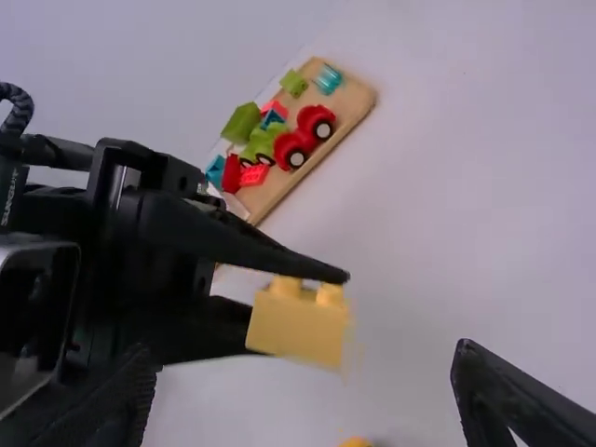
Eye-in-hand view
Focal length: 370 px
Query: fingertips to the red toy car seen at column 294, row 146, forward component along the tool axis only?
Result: 39 cm.
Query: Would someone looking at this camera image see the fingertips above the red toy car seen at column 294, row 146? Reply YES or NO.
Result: NO.
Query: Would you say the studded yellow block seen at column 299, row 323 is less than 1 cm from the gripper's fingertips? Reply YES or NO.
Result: NO.
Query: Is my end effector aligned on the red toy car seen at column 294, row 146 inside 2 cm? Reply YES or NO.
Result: NO.
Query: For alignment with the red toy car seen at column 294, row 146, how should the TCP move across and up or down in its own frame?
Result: 1 cm to the left and 4 cm down.
